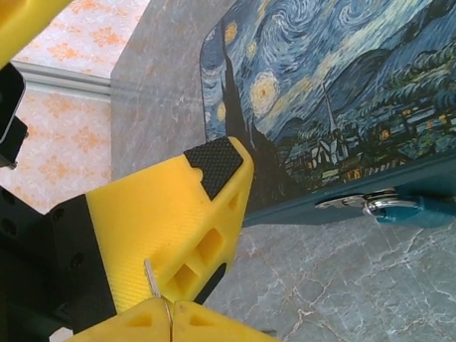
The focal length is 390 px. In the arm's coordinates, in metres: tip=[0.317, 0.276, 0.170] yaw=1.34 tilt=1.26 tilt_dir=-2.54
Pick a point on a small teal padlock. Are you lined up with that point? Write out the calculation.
Small teal padlock: at (420, 212)
Where the gripper would land if lowered straight down: (175, 320)
Offset right in the image ~ -0.022 m (measured in the arm's xy plane; from this camera angle, the point appears right of the landing spot)
Offset up in the image ~ 0.037 m
Image right, in the arm's axes = (cos(yaw), sin(yaw)) = (cos(1.34), sin(1.34)) = (0.229, 0.973)
Image up, in the arm's axes = (-sin(yaw), cos(yaw)) = (-0.973, 0.229)
Move = offset right * image right + offset up * image up = -0.022 * (0.229, 0.973) + 0.037 * (-0.973, 0.229) = (-0.041, -0.013) m
Goal = tip + move = (0.317, 0.276) + (-0.041, -0.013) = (0.276, 0.263) m
Length of the move = sqrt((-0.041)**2 + (-0.013)**2) = 0.043 m
Lined up (within 0.02 m)? 0.043 >= 0.02, so no
